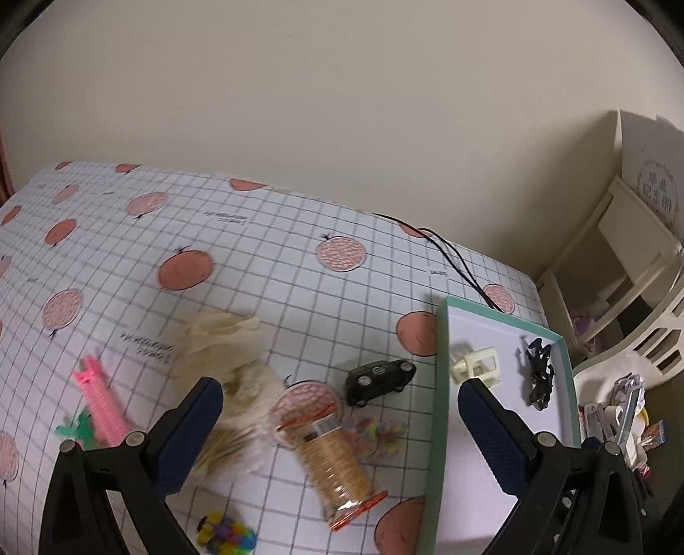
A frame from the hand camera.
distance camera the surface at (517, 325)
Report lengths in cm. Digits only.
33.0
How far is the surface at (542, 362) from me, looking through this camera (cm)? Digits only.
29.1
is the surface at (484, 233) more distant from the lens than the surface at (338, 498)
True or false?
true
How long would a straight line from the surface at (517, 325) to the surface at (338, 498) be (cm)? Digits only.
31.7
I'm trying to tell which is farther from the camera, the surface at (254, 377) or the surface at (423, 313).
surface at (423, 313)
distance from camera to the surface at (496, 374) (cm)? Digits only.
26.1
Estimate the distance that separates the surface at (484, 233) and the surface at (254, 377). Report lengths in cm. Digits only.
49.7
